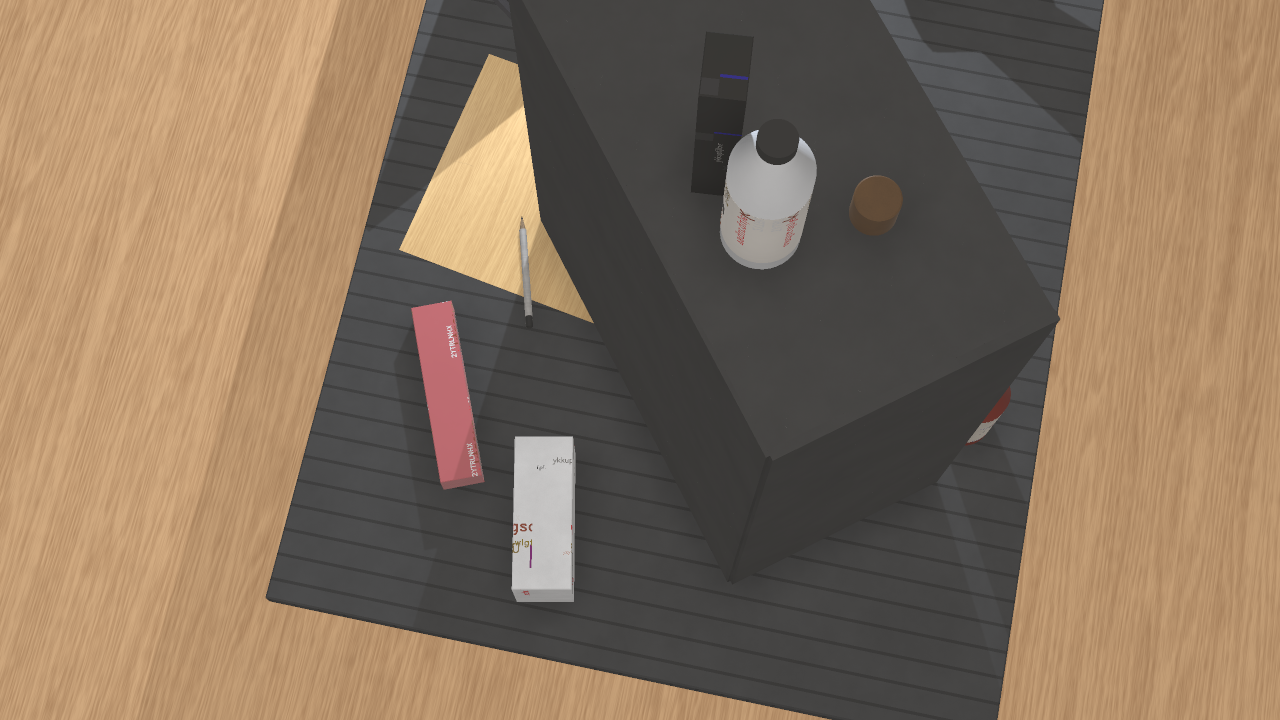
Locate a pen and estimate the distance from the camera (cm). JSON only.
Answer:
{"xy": [525, 275], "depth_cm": 203.8}

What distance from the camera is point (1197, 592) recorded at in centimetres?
271.6

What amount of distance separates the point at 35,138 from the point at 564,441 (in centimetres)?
145.2

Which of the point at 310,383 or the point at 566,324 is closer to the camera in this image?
the point at 566,324

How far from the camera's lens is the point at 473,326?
6.658 feet

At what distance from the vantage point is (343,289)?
2.852 meters

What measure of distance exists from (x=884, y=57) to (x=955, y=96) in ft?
2.210

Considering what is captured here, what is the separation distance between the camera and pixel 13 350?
2822 mm

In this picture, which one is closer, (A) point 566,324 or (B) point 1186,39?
(A) point 566,324

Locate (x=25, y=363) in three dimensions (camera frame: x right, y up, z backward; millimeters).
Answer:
(-983, -6, -2816)

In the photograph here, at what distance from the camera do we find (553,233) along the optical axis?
79.02 inches

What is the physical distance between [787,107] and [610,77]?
0.149 m

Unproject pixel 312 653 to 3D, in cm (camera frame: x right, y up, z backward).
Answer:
(-50.0, -44.8, -268.7)

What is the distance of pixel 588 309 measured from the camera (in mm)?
2019

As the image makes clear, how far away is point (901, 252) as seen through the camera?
4.647 ft

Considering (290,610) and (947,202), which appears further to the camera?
(290,610)

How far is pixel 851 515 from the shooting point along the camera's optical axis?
74.45 inches

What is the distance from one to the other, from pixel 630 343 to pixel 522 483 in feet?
0.670
